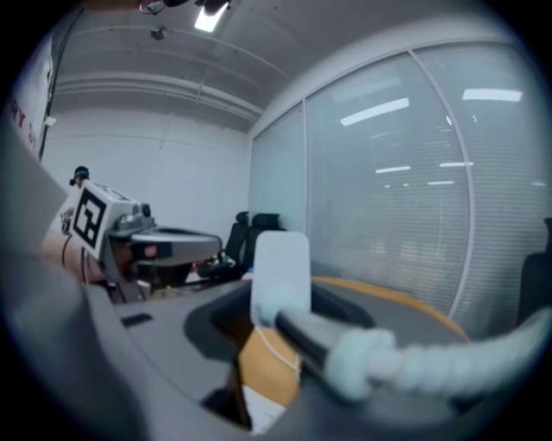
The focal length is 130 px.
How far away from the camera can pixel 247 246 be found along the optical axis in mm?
1371

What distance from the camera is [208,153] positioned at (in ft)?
5.52

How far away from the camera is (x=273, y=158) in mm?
1451

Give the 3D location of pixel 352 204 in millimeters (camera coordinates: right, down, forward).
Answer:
(475, -83, 777)

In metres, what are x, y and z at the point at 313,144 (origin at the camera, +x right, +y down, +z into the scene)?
(0.294, -0.628, 1.010)

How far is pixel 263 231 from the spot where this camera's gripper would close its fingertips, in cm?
125.6

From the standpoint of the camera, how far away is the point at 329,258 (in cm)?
90.5

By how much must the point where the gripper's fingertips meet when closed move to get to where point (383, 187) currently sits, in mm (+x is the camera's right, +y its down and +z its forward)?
(606, -225, 513)

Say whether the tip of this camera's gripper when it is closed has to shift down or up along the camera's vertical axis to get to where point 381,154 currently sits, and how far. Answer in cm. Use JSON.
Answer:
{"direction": "up", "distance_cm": 42.6}

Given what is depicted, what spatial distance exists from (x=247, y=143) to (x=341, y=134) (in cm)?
167.3

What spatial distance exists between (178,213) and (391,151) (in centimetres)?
221.6

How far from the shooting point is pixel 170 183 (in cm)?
140.1

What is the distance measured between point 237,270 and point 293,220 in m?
0.99

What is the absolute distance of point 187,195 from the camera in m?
1.55

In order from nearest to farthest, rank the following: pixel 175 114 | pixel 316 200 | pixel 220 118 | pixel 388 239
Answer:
1. pixel 388 239
2. pixel 316 200
3. pixel 175 114
4. pixel 220 118

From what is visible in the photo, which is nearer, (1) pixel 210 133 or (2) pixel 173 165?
(2) pixel 173 165

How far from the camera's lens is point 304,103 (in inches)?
41.42

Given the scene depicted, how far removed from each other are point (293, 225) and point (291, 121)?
1.11 m

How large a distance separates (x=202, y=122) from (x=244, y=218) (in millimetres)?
1663

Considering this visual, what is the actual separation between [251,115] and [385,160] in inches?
77.05

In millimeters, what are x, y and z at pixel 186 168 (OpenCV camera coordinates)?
(-1284, -681, 1518)

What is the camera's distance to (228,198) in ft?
6.17

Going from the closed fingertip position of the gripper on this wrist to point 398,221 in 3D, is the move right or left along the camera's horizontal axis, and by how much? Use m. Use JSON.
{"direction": "right", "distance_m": 0.651}

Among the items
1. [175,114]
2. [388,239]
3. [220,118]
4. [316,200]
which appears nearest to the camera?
[388,239]

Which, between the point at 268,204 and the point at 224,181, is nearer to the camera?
the point at 268,204

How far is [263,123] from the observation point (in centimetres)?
165.5

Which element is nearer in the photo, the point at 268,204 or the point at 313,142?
the point at 313,142
